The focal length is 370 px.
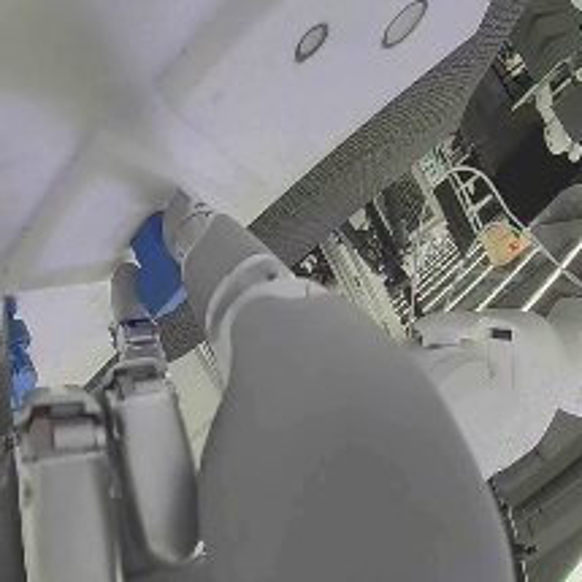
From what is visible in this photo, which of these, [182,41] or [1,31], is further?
[182,41]

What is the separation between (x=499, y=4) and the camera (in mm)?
212

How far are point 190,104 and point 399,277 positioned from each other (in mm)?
714

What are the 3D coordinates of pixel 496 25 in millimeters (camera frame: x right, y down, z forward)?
(167, -169, 247)

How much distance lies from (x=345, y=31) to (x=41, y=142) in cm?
9.5

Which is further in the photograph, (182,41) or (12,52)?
(182,41)

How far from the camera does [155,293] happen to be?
126 millimetres

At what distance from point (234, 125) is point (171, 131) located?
0.026 m

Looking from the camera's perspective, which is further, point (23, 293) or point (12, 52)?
point (23, 293)

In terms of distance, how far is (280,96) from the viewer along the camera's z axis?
124 millimetres

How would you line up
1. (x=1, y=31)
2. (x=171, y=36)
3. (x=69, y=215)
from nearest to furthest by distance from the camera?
(x=1, y=31)
(x=171, y=36)
(x=69, y=215)

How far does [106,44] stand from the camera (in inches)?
2.48

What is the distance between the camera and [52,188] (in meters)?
0.081

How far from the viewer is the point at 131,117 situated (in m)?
0.085

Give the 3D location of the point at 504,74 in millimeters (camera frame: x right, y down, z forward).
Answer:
(1520, -1225, 2250)

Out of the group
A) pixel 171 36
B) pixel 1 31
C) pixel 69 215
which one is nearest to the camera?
pixel 1 31

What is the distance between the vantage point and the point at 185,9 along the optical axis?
7.0 centimetres

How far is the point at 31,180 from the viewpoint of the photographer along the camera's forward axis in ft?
0.240

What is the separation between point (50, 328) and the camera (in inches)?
5.84

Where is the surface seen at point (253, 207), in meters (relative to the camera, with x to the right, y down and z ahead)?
(-0.022, -0.040, 0.214)

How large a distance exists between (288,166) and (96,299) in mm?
114

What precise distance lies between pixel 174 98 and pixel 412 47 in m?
0.124

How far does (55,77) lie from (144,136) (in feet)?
0.118
